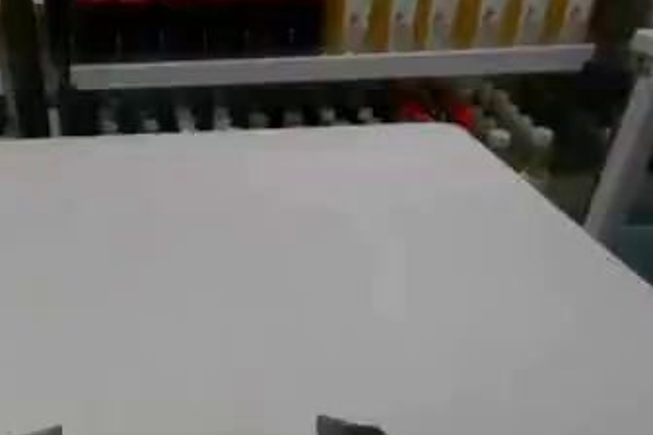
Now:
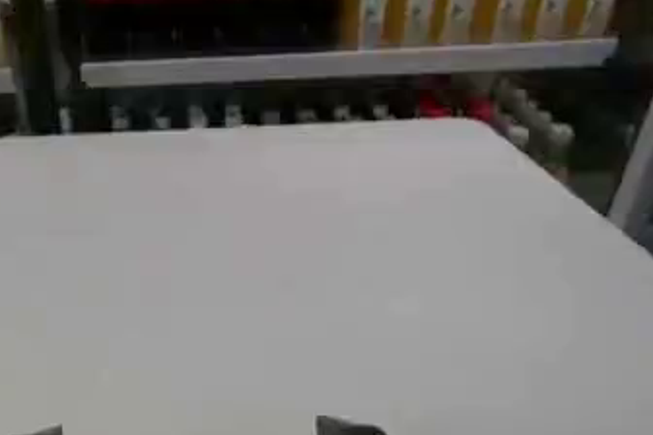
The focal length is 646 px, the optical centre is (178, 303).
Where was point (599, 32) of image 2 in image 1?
[577, 38]
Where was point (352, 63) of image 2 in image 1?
[337, 66]
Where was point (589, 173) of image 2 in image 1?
[571, 175]
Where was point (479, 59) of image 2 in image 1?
[460, 63]
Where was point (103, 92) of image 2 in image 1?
[93, 94]
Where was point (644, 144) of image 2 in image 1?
[620, 148]
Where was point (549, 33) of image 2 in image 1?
[528, 39]
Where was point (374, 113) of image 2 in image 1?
[359, 116]
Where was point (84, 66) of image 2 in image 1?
[73, 69]
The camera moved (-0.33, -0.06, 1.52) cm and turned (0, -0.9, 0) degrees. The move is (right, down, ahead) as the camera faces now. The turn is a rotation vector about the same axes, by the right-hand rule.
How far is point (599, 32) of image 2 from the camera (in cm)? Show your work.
In image 1: (577, 38)
Lens distortion: too large to triangulate
Depth ≈ 105.7 cm
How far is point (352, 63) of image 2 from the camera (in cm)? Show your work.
In image 1: (337, 66)
Lens distortion: small
With the camera's turn undone = (337, 66) rotated by (0, 0.9, 0) degrees = (348, 65)
Parallax in x = 348 - 352 = -4 px, too small to triangulate
Depth ≈ 106.7 cm
